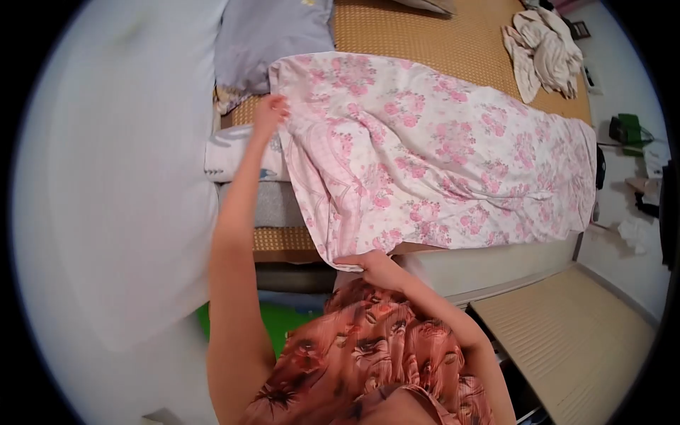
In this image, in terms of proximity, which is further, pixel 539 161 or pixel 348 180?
pixel 539 161

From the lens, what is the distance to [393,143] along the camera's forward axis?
625 mm

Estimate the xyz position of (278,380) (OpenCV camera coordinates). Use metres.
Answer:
(-0.067, 0.164, 0.162)

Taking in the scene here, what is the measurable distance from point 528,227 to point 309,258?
0.907m

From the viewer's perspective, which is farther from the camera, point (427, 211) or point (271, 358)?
point (427, 211)

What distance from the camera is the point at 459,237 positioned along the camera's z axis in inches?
28.28

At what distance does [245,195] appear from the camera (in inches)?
12.96

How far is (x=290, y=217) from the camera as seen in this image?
1.989 ft

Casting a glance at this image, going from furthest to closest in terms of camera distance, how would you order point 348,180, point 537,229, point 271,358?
point 537,229
point 348,180
point 271,358

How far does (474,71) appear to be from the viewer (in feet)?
1.859

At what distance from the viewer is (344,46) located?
0.553 m

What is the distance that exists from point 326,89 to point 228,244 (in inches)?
20.52

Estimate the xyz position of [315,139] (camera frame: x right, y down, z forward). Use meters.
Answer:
(-0.072, -0.178, 0.488)

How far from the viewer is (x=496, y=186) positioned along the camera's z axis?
0.620m

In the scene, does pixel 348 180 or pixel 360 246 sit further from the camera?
pixel 360 246

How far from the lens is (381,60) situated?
1.711 ft

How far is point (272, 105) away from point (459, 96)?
53.2 cm

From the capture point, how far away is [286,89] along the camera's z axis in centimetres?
52.7

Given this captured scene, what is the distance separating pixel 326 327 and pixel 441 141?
0.592 meters

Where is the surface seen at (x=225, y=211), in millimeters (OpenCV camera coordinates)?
(-187, -5, 301)

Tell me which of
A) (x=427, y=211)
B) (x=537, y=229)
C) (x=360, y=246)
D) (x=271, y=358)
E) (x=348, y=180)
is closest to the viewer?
(x=271, y=358)

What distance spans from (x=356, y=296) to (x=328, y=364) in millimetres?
251

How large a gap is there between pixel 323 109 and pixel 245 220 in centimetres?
40.7
